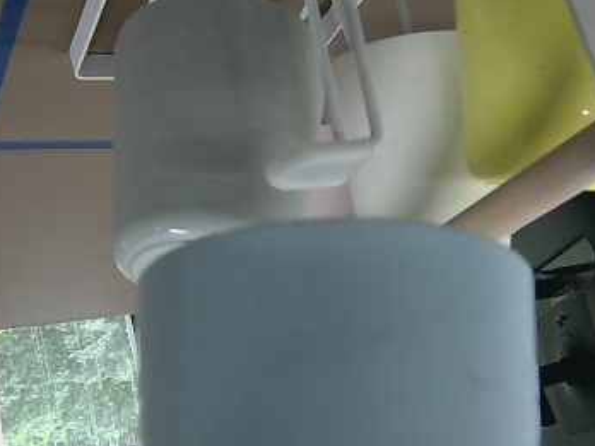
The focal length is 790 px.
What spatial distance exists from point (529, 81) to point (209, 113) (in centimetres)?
9.6

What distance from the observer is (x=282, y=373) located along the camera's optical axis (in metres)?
0.10

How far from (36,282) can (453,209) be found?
500 mm

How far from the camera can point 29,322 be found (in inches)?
31.47

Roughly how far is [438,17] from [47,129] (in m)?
0.23

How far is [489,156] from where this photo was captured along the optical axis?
10.13 inches

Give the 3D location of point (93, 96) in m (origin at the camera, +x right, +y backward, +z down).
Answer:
(-0.113, -0.433, -0.070)

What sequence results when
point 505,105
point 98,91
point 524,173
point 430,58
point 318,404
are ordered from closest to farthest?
point 318,404 < point 524,173 < point 505,105 < point 430,58 < point 98,91

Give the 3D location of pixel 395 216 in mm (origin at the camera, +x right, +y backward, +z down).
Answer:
(37, -298, -3)

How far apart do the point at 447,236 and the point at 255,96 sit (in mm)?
136

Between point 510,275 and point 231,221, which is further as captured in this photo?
point 231,221

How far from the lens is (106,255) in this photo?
2.222ft

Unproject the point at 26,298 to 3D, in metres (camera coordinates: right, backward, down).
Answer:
(-0.253, -0.727, 0.070)

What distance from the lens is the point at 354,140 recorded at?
0.634 ft

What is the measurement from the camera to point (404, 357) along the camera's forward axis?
0.11 metres

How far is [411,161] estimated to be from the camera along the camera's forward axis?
290 mm

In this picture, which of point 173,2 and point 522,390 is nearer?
point 522,390

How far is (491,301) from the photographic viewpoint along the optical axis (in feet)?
0.38

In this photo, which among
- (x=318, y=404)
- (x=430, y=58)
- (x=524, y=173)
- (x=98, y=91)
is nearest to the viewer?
(x=318, y=404)

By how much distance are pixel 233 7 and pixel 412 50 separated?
74mm

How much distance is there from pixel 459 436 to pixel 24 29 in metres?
0.32

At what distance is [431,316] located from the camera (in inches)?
4.29

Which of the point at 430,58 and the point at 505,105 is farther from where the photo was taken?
the point at 430,58
